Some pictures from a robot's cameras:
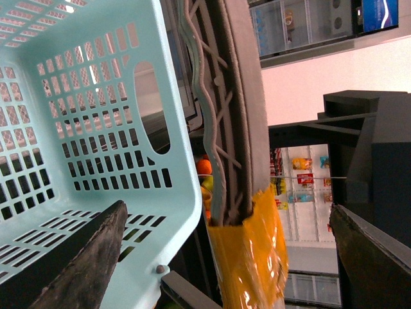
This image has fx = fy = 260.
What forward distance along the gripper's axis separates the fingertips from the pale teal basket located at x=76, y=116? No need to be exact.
23 cm

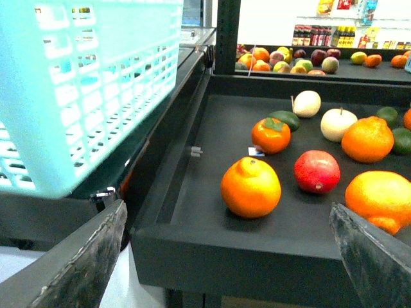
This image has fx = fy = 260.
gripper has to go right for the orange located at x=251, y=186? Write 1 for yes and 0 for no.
1

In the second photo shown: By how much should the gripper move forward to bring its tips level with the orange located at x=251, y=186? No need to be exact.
24 cm

